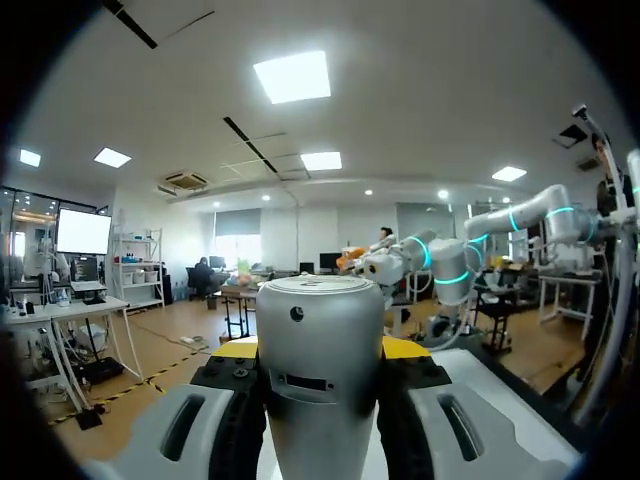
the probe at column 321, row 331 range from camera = 0.07 m
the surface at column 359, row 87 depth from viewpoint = 1.55 m
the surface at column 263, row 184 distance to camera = 4.01 m
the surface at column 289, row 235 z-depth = 4.95 m
